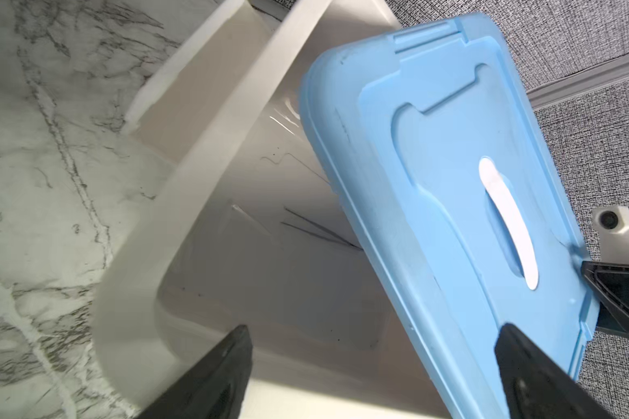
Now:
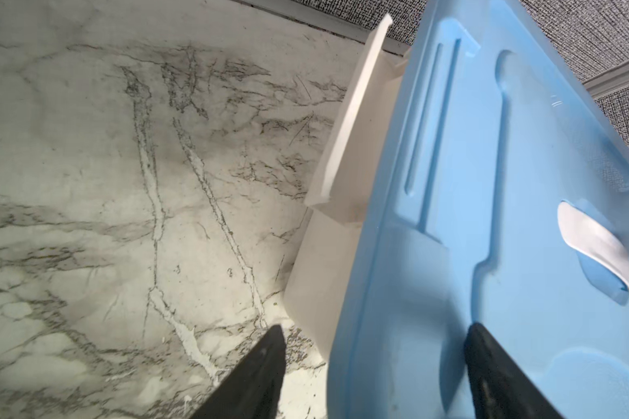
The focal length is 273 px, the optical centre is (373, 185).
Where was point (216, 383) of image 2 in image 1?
[36, 350]
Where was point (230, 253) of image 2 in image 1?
[79, 207]
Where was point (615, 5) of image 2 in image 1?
[517, 36]
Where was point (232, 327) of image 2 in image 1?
[70, 289]
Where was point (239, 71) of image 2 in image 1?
[121, 16]
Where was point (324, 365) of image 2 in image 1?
hidden
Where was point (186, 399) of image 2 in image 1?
out of view
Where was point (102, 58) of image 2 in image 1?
out of view
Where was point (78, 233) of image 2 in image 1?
out of view
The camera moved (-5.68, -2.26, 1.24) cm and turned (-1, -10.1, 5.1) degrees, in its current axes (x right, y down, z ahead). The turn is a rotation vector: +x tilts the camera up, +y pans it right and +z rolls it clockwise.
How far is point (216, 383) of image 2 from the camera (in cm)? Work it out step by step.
In image 1: (36, 350)
Lens distortion: small, but non-square pixels can throw off triangulation
Depth by eye ~ 19.5 cm
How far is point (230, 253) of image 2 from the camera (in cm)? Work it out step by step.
In image 1: (79, 207)
Lens distortion: small
Without the rotation = (79, 207) rotated by (1, 10.1, -5.1) degrees = (170, 220)
Disparity in x = 170 - 230 = -60 px
Pixels from centre = 170 - 373 = -203 px
Depth = (focal length * move right - pixels from centre * move ahead) / disparity = (273 * (-5.68) - (-203) * 1.24) / (-60) = (-1550.64 - (-251.72)) / (-60) = -1298.92 / (-60) = 21.6 cm
